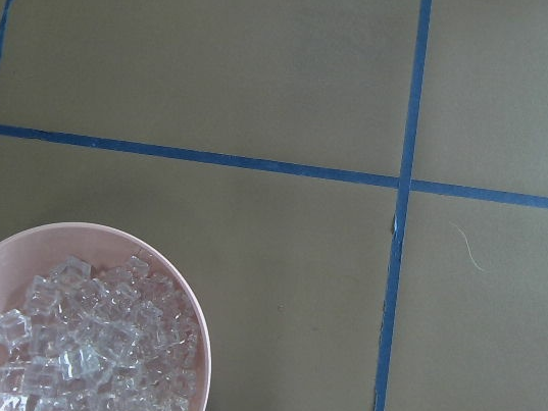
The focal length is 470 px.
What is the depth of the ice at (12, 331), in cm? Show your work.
Actual span ≈ 2.8 cm
Opposite edges: (6, 313), (18, 345)
Span in pixels = √((18 - 6)² + (345 - 313)²) = 34 px
Depth = focal length · actual span / span in pixels = 470 · 2.8 / 34 = 38.7 cm
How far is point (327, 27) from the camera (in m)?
0.453
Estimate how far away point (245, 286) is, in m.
0.421
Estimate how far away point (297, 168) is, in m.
0.434
